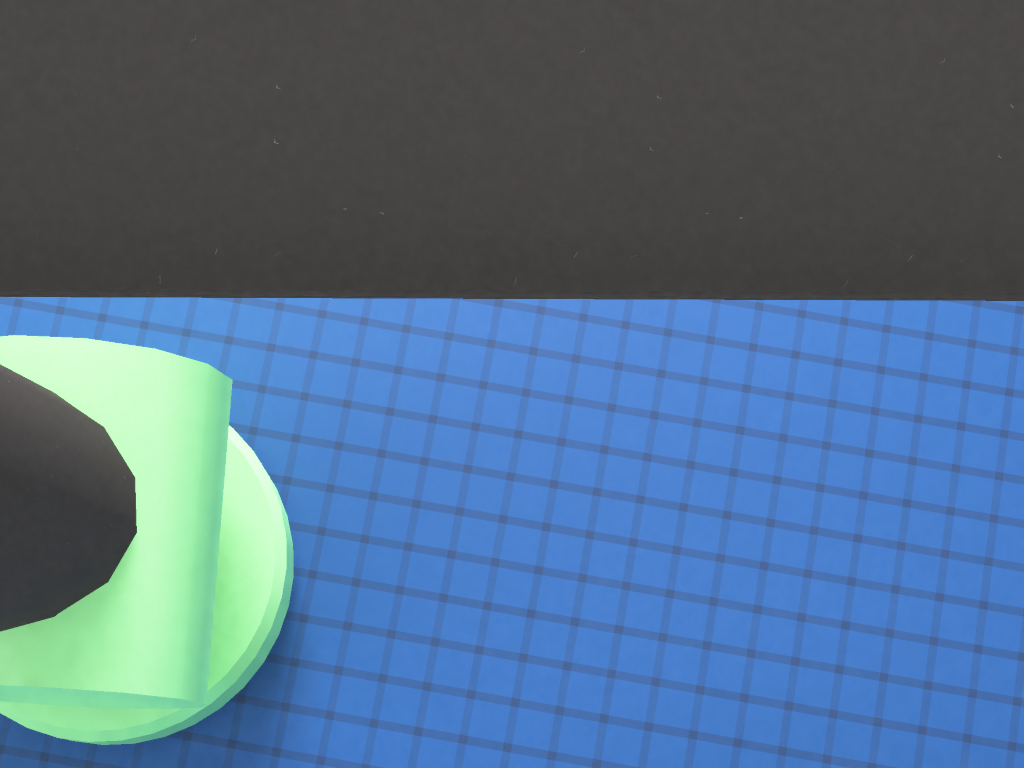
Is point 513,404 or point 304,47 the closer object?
point 304,47

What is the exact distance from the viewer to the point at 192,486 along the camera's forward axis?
665mm

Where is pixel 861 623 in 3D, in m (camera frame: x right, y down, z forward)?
(0.143, 0.098, 0.781)

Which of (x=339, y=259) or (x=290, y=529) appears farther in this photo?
(x=290, y=529)

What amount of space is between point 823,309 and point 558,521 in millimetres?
146

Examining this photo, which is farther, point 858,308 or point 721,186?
point 858,308

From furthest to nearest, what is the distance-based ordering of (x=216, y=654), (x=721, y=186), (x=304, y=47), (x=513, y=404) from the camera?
(x=513, y=404)
(x=216, y=654)
(x=721, y=186)
(x=304, y=47)

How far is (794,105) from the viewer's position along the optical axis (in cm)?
26.8

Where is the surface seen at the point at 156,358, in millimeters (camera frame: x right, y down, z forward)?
(-123, -9, 658)

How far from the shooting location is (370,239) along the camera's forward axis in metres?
0.27

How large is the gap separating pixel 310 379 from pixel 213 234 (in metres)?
0.54

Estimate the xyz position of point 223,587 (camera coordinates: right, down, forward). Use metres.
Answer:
(-0.113, 0.080, 0.747)

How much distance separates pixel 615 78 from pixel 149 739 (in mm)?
554

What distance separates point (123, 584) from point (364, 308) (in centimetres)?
21.0

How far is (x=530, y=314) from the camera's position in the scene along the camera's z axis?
81.0 centimetres

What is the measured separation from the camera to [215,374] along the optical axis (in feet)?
2.24

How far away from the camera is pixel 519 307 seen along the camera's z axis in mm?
811

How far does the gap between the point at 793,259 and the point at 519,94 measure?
0.179 feet

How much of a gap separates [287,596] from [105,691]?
0.15m

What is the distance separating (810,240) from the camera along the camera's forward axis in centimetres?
28.4

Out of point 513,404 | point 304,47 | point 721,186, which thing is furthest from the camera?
point 513,404

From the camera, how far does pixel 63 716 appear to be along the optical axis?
735 mm

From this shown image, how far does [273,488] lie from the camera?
0.76m
